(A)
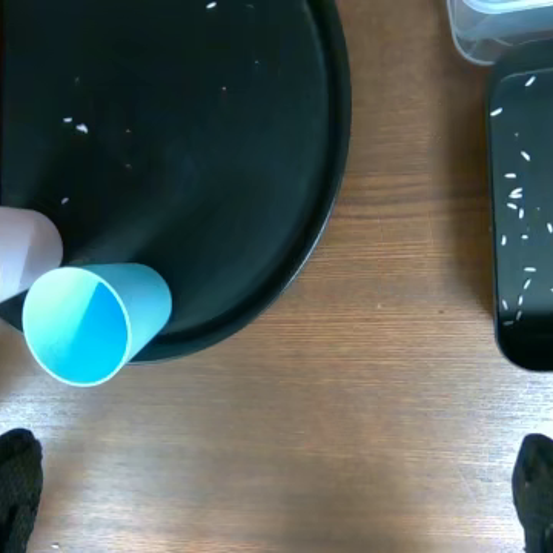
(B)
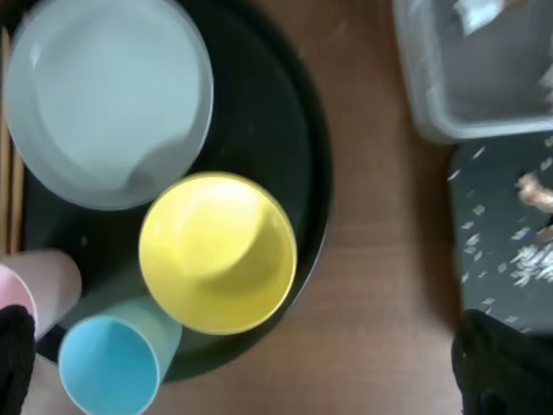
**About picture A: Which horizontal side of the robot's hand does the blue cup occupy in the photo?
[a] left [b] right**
[a]

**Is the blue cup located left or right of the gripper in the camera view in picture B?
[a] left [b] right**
[a]

